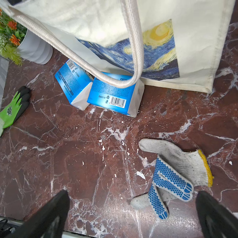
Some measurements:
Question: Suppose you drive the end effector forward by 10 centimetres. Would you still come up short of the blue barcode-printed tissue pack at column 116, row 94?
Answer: yep

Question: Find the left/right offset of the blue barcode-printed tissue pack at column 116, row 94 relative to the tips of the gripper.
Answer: left: 4 centimetres

